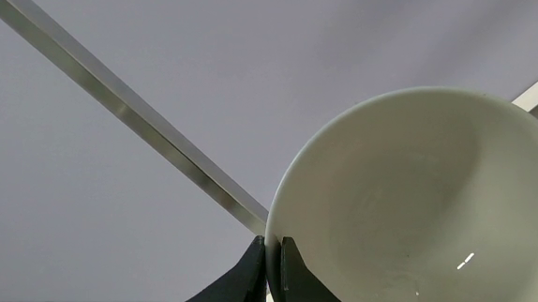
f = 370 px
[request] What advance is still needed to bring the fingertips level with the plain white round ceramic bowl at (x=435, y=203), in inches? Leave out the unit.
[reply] 1.2
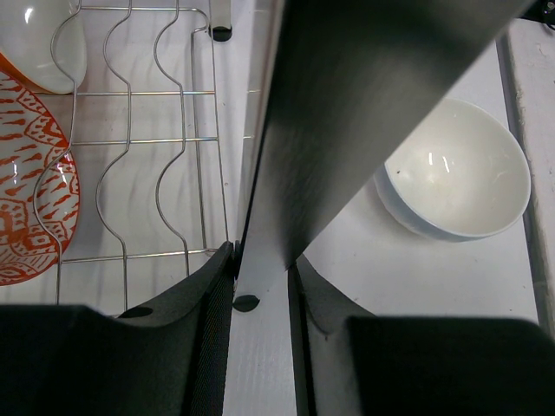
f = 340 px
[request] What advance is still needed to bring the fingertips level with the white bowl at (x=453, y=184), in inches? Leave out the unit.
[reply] 5.2
